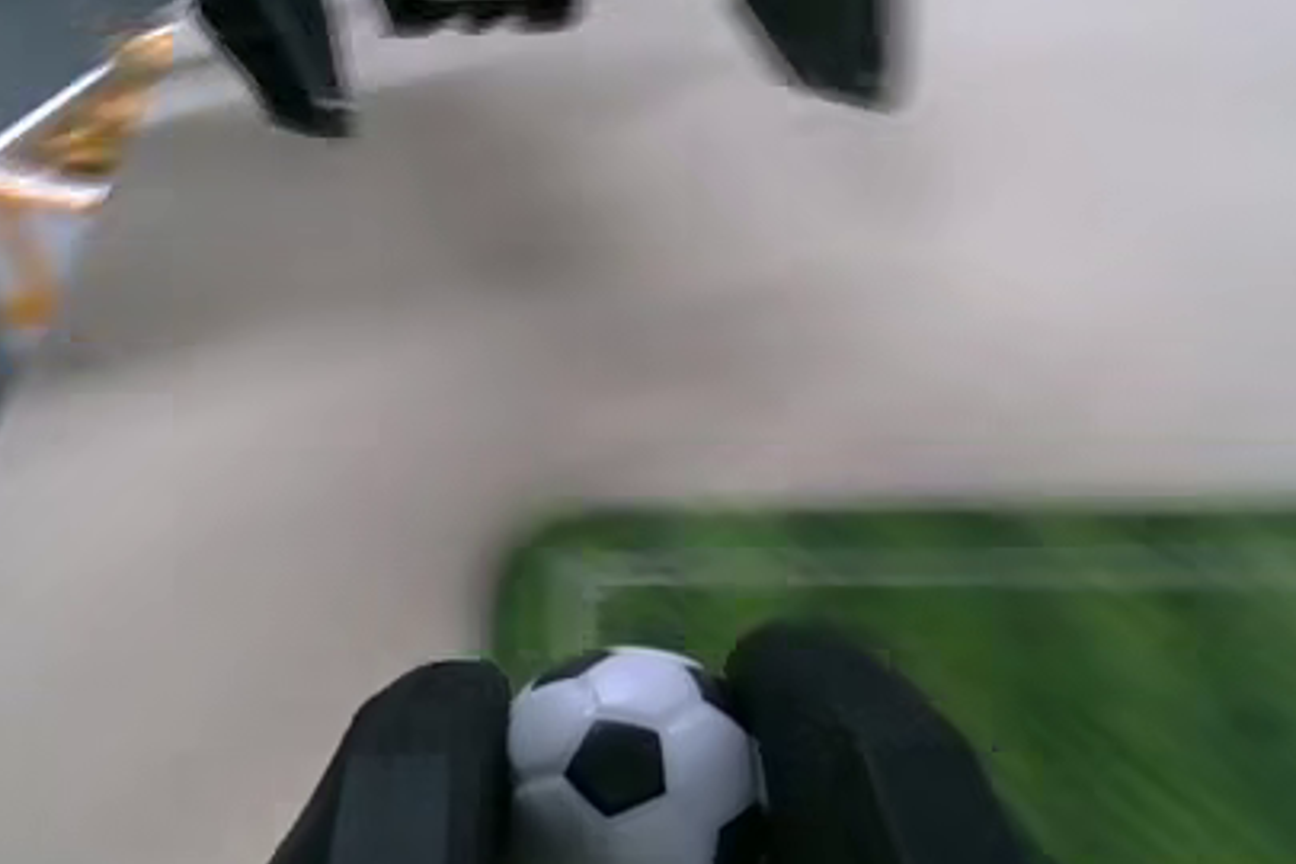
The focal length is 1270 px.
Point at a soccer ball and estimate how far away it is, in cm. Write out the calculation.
Position in the image: (635, 788)
Endpoints: (518, 795), (761, 802)
Size in the image = √((761 - 518)² + (802 - 795)²) = 243 px
Real size ≈ 1.7 cm
Depth = focal length · real size / size in the image = 1270 · 1.7 / 243 = 8.9 cm
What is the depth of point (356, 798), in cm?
7.4
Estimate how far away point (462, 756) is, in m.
0.079
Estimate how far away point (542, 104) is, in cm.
30.0
